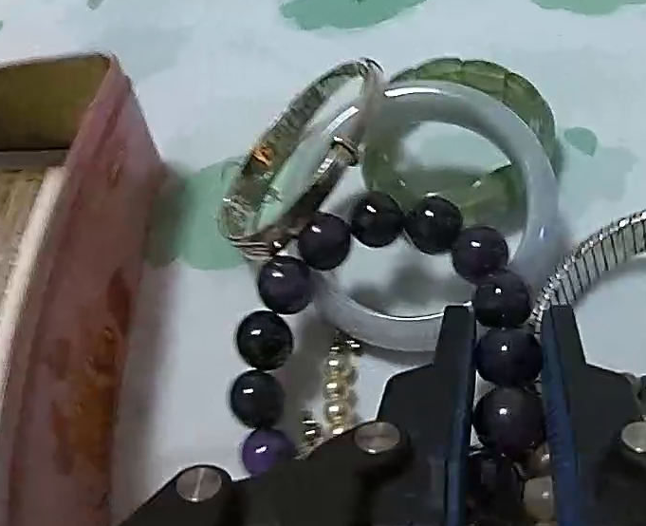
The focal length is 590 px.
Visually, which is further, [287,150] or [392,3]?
[392,3]

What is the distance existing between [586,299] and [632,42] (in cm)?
11.8

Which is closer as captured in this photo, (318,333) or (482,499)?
(482,499)

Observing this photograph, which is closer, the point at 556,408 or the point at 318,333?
the point at 556,408

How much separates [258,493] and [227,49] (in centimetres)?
19.1

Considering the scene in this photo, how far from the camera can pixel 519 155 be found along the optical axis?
0.14 metres

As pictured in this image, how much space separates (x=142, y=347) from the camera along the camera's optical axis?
0.532 feet

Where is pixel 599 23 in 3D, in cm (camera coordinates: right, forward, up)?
(10.8, 20.1, 9.6)

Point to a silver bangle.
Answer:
(298, 156)

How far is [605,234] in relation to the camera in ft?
0.44

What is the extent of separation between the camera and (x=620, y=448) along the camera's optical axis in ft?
0.24

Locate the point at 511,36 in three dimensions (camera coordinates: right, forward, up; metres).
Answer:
(0.071, 0.205, 0.087)

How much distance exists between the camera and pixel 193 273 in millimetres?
173

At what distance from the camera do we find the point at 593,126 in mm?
175

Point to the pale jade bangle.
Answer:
(488, 146)

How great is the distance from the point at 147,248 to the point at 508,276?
113 mm

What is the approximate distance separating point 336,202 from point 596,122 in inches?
3.58

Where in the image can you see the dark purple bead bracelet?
(325, 237)

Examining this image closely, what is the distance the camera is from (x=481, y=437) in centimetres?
10.6

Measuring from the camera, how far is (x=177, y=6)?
251 mm
